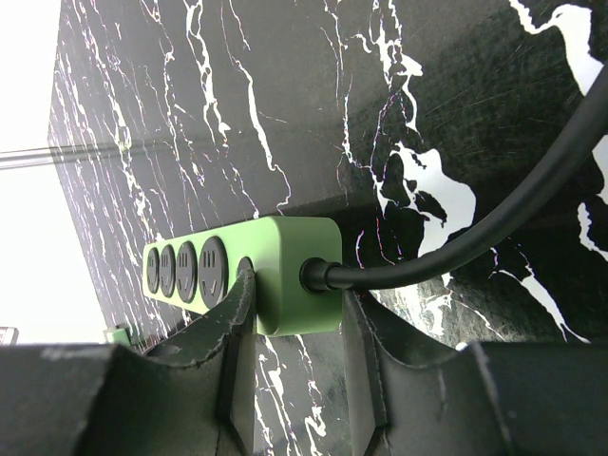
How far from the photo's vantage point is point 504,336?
0.419 feet

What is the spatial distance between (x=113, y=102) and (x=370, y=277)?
1.252 ft

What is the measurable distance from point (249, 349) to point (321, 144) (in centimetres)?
10.0

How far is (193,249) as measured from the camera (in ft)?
0.693

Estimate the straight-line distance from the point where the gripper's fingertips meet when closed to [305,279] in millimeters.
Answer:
17

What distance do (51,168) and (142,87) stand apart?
2.199 feet

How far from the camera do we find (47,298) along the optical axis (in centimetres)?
78.6

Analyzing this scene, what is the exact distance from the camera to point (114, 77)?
1.197ft

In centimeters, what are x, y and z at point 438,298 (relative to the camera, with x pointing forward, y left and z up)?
(14.4, -5.1, -2.6)

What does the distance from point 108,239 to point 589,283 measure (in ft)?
1.979

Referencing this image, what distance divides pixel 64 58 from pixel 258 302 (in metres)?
0.540

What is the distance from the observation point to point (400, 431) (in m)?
0.065

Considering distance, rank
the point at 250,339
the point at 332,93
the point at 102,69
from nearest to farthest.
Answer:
the point at 250,339
the point at 332,93
the point at 102,69

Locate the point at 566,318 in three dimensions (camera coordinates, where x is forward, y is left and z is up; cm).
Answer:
(11.1, -7.8, -2.6)

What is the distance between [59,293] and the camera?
799 mm

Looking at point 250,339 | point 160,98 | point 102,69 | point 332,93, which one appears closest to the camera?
point 250,339

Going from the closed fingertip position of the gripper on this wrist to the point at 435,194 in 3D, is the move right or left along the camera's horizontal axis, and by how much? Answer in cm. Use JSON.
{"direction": "right", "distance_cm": 4.8}

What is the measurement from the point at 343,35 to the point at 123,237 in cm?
44.6

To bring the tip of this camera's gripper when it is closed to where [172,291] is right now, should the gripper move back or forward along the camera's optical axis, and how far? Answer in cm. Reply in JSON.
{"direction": "forward", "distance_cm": 9.6}

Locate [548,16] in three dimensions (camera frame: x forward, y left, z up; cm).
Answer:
(9.7, -6.3, 5.7)

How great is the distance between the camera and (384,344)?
7.8cm

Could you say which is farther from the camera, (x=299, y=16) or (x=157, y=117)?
(x=157, y=117)

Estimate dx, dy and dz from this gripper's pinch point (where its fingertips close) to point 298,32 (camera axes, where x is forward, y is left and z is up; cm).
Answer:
(1.6, 0.2, 10.8)

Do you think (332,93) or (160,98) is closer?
(332,93)

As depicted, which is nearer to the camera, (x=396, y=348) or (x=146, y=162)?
(x=396, y=348)

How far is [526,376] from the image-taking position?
3.2cm

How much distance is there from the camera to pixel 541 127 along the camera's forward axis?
104mm
